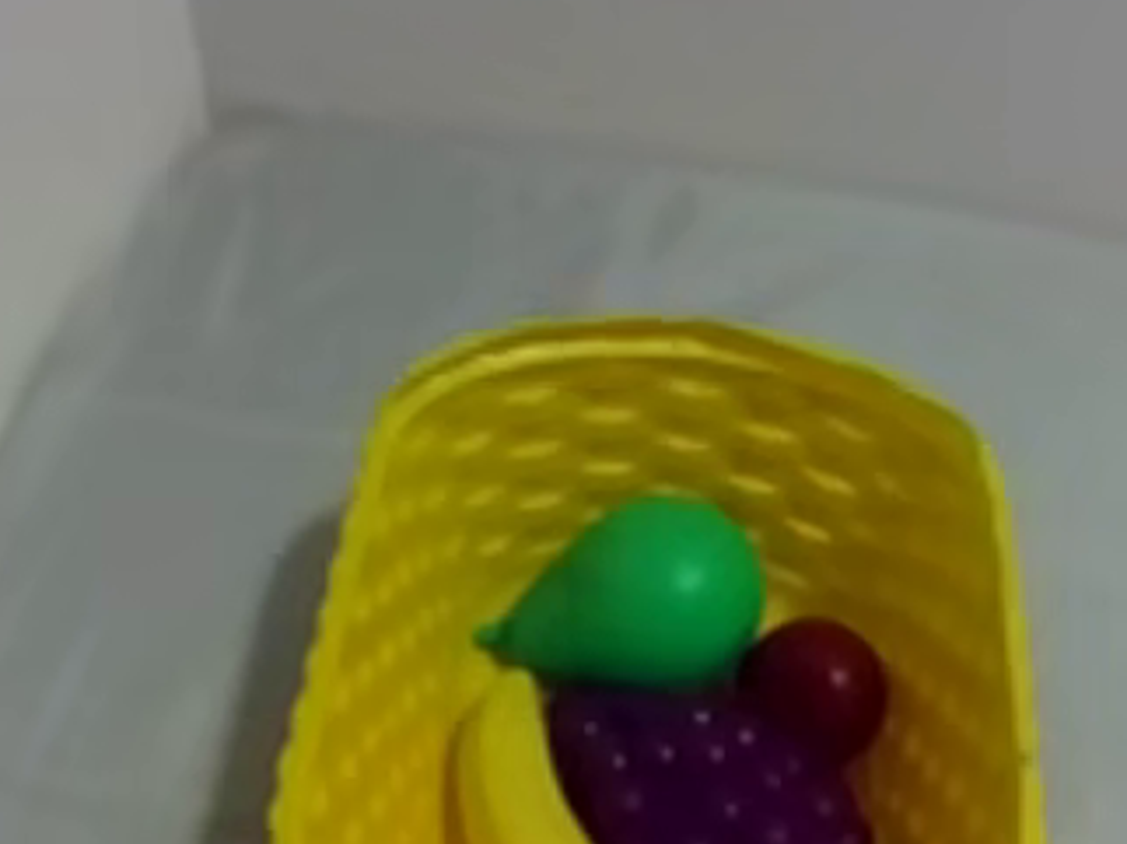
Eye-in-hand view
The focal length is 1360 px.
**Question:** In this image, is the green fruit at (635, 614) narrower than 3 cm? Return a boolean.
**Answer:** False

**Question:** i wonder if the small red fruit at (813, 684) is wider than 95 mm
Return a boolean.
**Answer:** False

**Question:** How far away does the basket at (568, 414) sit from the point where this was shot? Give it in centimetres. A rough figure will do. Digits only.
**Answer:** 44

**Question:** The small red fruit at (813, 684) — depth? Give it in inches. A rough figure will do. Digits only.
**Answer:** 17

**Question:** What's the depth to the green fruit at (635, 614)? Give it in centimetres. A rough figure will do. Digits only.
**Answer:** 43

